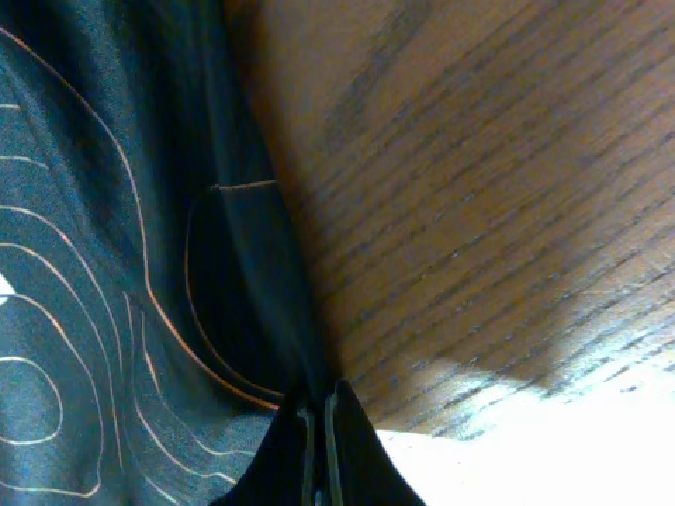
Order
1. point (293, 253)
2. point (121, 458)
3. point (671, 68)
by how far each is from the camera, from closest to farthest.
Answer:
point (671, 68), point (293, 253), point (121, 458)

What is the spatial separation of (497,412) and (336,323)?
35 millimetres

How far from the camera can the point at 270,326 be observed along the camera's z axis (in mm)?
92

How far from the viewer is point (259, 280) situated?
0.090 meters

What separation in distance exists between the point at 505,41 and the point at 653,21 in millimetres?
20

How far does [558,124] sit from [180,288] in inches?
2.99

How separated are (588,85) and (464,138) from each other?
19mm

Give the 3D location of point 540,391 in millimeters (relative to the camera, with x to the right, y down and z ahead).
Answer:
(37, 25, 85)

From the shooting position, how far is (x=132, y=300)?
3.91 inches

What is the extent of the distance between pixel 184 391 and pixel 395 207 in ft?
0.203

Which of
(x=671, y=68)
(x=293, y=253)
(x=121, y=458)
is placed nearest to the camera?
(x=671, y=68)

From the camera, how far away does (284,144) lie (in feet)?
0.277

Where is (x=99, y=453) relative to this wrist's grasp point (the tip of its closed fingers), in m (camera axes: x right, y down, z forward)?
(-0.059, 0.019, 0.023)

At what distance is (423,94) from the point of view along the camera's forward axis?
7.7 centimetres

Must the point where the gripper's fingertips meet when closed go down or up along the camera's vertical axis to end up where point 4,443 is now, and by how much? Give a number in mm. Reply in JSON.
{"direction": "down", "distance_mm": 20}

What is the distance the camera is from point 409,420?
94mm

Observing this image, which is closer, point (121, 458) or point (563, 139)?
point (563, 139)

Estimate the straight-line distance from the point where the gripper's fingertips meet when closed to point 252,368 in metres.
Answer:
0.017

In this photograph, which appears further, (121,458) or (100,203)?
(121,458)

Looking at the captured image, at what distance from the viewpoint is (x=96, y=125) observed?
0.090 meters

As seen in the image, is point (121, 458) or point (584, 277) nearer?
point (584, 277)

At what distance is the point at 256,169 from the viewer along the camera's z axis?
0.085 m

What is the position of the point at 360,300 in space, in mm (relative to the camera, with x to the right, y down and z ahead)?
(4, 9, 89)

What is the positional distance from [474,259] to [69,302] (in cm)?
9.3

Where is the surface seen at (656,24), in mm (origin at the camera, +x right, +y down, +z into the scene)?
(46, -33, 67)

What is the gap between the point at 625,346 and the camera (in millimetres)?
80

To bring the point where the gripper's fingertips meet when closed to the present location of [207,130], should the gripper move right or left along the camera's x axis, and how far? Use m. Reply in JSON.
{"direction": "left", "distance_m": 0.020}
